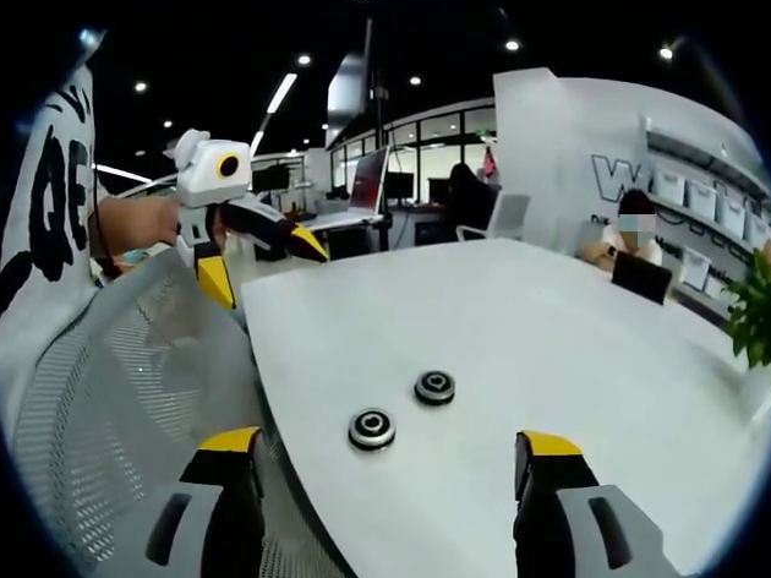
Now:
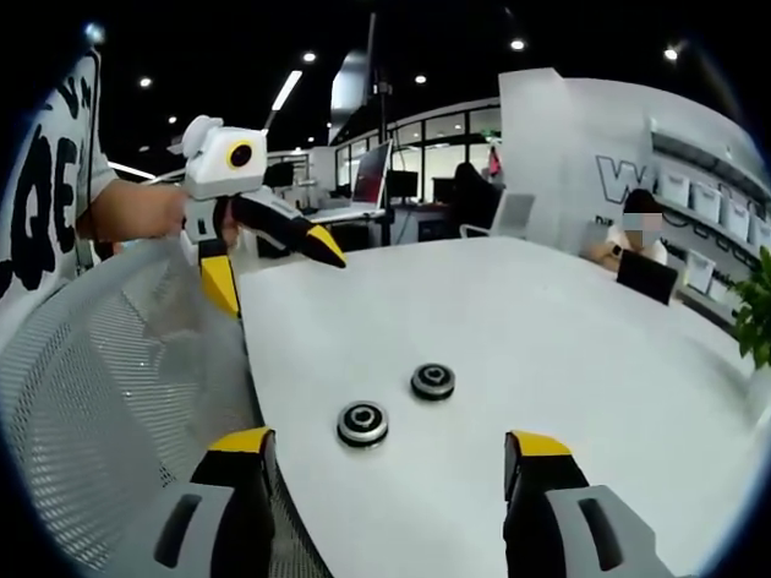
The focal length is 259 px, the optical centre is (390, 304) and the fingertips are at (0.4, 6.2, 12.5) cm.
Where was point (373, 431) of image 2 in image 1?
[382, 436]
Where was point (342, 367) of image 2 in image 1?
[347, 375]
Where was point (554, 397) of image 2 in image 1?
[552, 399]
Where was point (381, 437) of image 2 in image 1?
[389, 441]
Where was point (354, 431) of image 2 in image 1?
[364, 436]
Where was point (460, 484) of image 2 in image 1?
[464, 483]
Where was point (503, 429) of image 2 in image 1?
[512, 431]
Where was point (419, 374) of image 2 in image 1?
[422, 381]
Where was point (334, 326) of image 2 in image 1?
[337, 334]
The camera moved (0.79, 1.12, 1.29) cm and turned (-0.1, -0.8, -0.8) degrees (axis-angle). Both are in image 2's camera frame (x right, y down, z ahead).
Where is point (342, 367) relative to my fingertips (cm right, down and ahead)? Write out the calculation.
In image 1: (347, 375)
Lens distortion: small
Without the rotation = (347, 375) rotated by (0.1, 0.8, 0.8) degrees = (350, 374)
Parallax in x = 350 - 342 = 8 px, too small to triangulate
Depth by eye: about 28.2 cm
Right of the camera: about -5.5 cm
Down from the camera: about 7.1 cm
Offset = (right, down, depth) - fingertips = (-5.5, 7.1, 28.2) - (0.4, 6.2, 12.5) = (-5.9, 0.9, 15.7) cm
If I closed now, would that point be between the fingertips? no
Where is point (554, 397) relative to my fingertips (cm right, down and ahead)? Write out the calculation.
In image 1: (552, 399)
Lens distortion: too large to triangulate
Depth by eye: about 23.0 cm
Right of the camera: about 18.0 cm
Down from the camera: about 10.2 cm
Offset = (right, down, depth) - fingertips = (18.0, 10.2, 23.0) - (0.4, 6.2, 12.5) = (17.6, 4.0, 10.5) cm
If I closed now, would that point be between the fingertips? no
